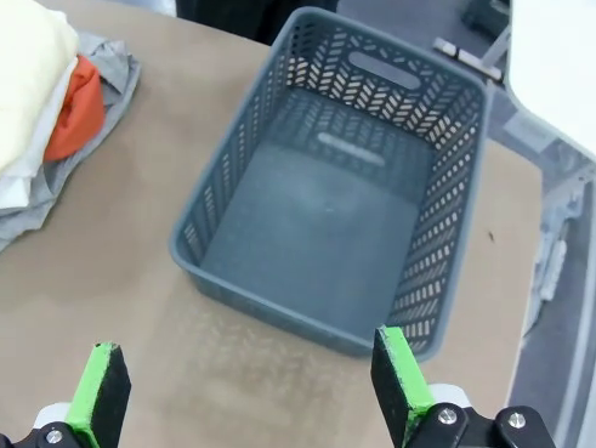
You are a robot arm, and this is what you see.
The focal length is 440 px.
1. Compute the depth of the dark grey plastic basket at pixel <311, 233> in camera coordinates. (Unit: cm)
46.5 centimetres.
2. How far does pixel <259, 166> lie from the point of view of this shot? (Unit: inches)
19.0 inches.
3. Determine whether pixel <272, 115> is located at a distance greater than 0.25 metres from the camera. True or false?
True.
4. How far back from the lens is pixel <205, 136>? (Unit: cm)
49.0 centimetres.
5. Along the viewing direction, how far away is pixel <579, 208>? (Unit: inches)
63.1 inches.
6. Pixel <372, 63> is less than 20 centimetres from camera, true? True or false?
False.
